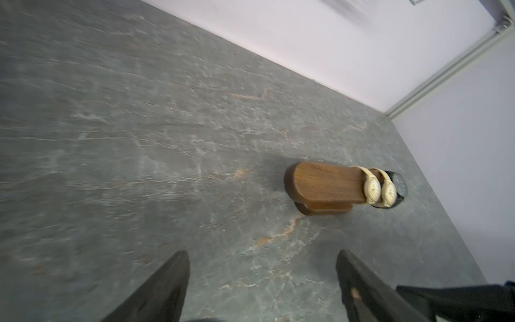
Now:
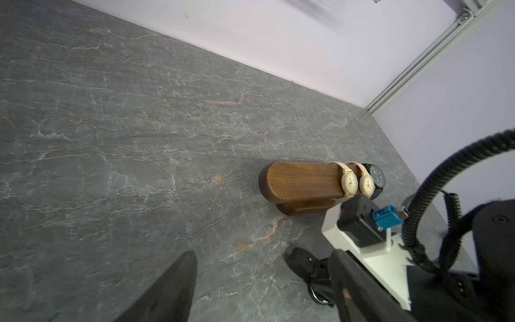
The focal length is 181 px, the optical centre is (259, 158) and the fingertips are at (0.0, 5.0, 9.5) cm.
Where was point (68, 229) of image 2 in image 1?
[105, 208]
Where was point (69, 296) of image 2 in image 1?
[106, 271]
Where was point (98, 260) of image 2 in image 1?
[131, 240]
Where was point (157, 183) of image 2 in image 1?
[185, 172]
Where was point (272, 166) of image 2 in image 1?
[299, 165]
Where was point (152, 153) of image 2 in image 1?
[180, 141]
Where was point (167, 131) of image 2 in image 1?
[194, 121]
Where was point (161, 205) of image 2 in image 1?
[188, 193]
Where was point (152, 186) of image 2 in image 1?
[179, 173]
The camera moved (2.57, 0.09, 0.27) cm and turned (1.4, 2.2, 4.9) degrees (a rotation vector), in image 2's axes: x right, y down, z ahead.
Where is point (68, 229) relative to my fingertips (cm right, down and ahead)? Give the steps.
In image 1: (105, 208)
Lens distortion: small
Corrected for the turn = (105, 208) rotated by (-1.4, -2.2, -4.9) degrees = (97, 228)
Parallax in x = 97 - 68 = 29 px
Pixels from centre = 97 - 259 = -162 px
Depth = (focal length * move right - pixels from centre * move ahead) / parallax = (181 * 2.57 - (-162) * 0.27) / 29 = (465.17 - (-43.74)) / 29 = 508.91 / 29 = 17.5 cm
Right of the camera ≈ -18.6 cm
Down from the camera ≈ 6.5 cm
Offset = (right, down, depth) - fingertips = (-18.6, 6.5, 17.5) - (0.0, 5.0, 9.5) = (-18.6, 1.5, 8.0) cm
Between the fingers? no
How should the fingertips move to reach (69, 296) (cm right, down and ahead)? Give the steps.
In image 1: (106, 271)
Lens distortion: small
Corrected for the turn = (106, 271) rotated by (-1.4, -2.2, -4.9) degrees = (102, 295)
Parallax in x = 102 - 69 = 33 px
Pixels from centre = 102 - 259 = -157 px
Depth = (focal length * move right - pixels from centre * move ahead) / parallax = (181 * 2.57 - (-157) * 0.27) / 33 = (465.17 - (-42.39)) / 33 = 507.56 / 33 = 15.4 cm
Right of the camera ≈ -16.3 cm
Down from the camera ≈ 11.0 cm
Offset = (right, down, depth) - fingertips = (-16.3, 11.0, 15.4) - (0.0, 5.0, 9.5) = (-16.3, 6.0, 5.9) cm
Between the fingers? no
